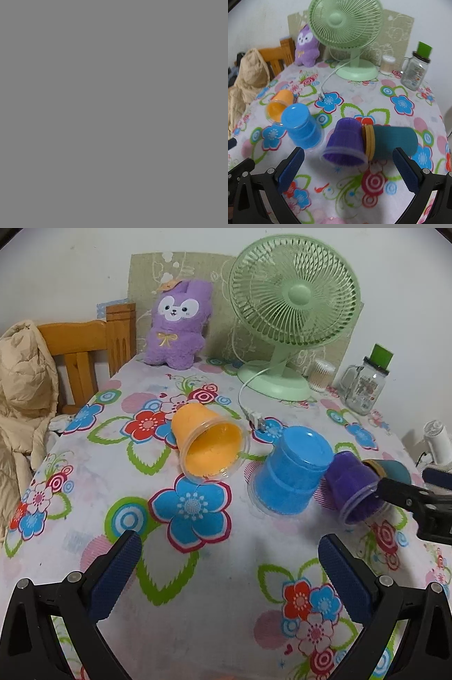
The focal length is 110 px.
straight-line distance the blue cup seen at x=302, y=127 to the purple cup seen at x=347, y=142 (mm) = 74
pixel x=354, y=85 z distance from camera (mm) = 343
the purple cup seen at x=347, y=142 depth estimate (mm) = 145
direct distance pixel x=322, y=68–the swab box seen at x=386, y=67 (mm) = 267
